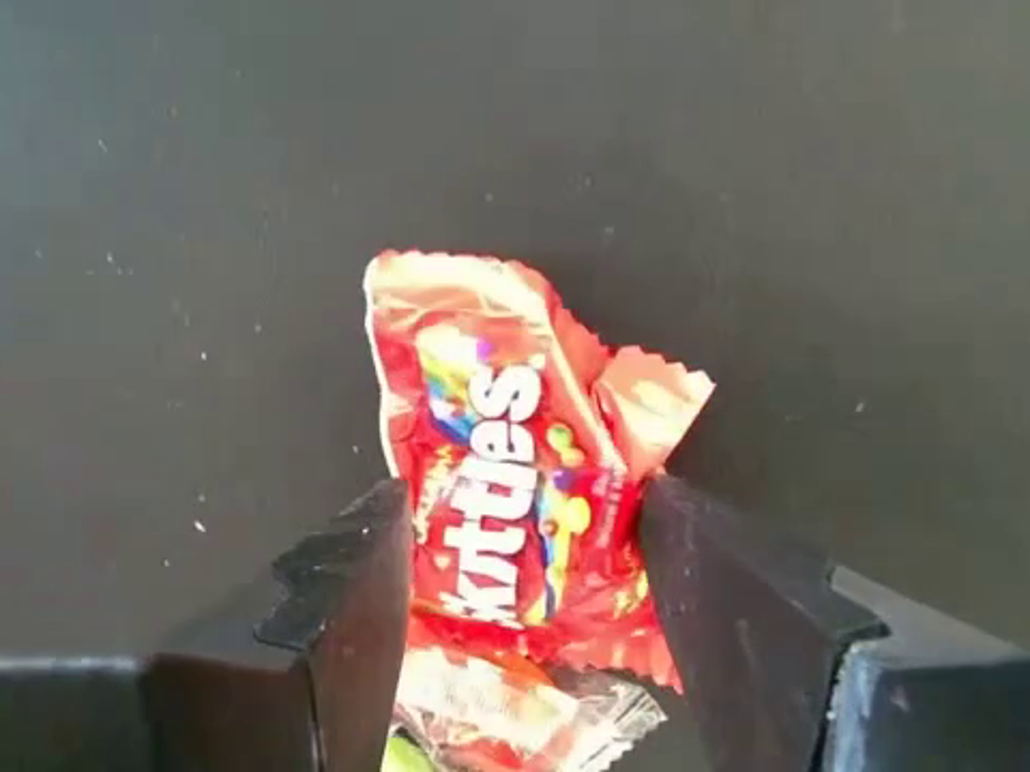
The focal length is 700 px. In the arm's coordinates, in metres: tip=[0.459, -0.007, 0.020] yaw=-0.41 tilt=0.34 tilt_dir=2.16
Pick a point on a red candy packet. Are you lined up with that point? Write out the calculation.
Red candy packet: pixel (537, 419)
Going straight down, the gripper lands at: (541, 503)
Gap right in the image ≈ -0.001 m
Gap up in the image ≈ 0.014 m
Image right, in the arm's axes = (cos(yaw), sin(yaw)) = (cos(-0.41), sin(-0.41)) = (0.917, -0.399)
Image up, in the arm's axes = (-sin(yaw), cos(yaw)) = (0.399, 0.917)
Move = gap right × image right + gap up × image up = -0.001 × (0.917, -0.399) + 0.014 × (0.399, 0.917) = (0.005, 0.013) m
New position = tip + move = (0.459, -0.007) + (0.005, 0.013) = (0.464, 0.006) m
Distance to move = √(0.005² + 0.013²) = 0.014 m
Lined up (within 0.02 m)? 0.014 < 0.02, so yes
